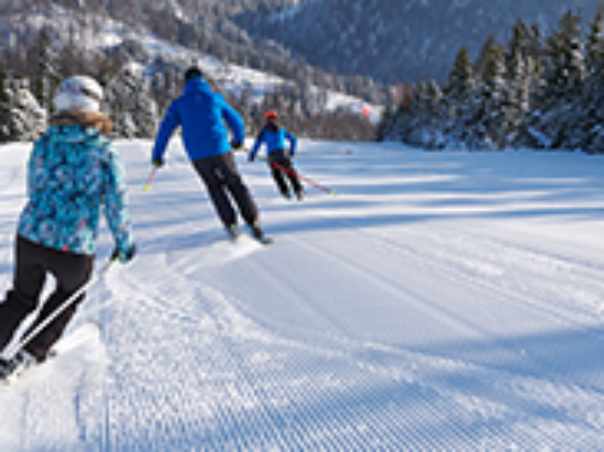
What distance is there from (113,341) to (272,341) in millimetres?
972

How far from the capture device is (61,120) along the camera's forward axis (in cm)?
445

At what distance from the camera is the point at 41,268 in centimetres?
432

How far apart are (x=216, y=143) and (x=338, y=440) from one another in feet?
17.0

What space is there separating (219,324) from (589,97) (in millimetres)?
36839

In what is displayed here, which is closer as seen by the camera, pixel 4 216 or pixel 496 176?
pixel 4 216

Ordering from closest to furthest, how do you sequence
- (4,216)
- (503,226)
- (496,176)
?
1. (503,226)
2. (4,216)
3. (496,176)

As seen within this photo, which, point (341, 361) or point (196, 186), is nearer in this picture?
point (341, 361)

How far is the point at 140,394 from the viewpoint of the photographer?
4.24 metres

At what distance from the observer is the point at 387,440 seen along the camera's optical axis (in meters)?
3.73

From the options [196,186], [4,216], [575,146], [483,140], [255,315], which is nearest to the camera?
[255,315]

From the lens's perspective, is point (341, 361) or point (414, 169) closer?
point (341, 361)

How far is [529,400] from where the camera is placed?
4.14m

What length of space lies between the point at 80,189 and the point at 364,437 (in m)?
1.86

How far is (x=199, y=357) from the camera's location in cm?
486

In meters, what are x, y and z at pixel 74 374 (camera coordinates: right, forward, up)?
(-1.28, 4.55, -0.80)

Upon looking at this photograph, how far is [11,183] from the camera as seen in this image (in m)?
15.9

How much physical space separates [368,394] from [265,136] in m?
7.83

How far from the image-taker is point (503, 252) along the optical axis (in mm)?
7664

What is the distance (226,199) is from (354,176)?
832cm

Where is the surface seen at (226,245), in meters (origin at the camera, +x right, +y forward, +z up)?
(-0.81, 8.26, -0.18)

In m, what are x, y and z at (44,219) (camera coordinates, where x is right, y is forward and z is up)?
(-1.37, 4.28, 0.04)

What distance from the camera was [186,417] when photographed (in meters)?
3.95
